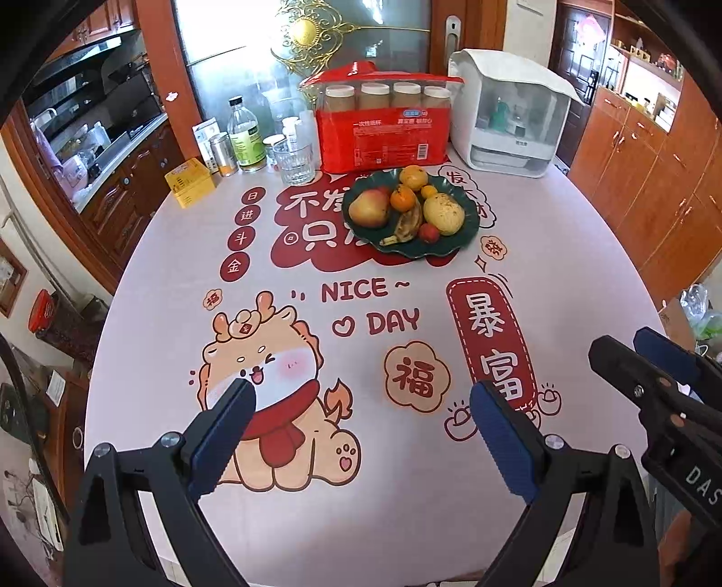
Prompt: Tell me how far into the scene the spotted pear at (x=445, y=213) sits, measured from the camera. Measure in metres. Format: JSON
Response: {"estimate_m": 0.395}

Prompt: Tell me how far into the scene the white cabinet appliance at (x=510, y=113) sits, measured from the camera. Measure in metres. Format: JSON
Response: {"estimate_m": 0.432}

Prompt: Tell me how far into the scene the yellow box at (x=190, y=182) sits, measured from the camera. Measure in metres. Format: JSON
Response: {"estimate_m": 0.521}

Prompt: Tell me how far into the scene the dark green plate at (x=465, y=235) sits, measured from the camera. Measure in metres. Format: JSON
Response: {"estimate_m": 0.416}

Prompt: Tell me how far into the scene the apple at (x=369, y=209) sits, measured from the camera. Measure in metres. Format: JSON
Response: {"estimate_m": 0.400}

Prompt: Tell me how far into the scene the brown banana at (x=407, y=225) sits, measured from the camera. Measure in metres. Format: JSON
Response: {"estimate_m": 0.409}

